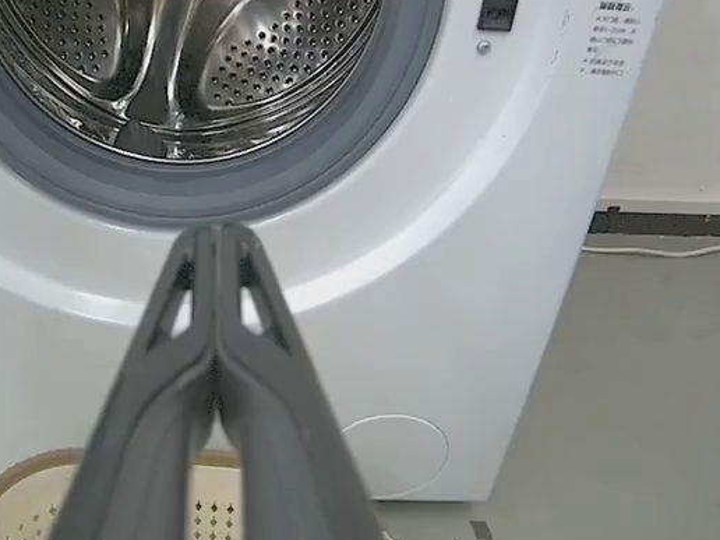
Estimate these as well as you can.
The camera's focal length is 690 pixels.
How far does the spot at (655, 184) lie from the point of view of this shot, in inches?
45.7
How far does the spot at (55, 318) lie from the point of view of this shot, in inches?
19.3
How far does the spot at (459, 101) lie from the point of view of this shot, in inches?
18.5
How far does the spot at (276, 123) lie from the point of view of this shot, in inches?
19.4
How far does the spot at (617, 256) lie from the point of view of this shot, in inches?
45.3
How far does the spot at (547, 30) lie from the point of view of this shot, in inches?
17.5
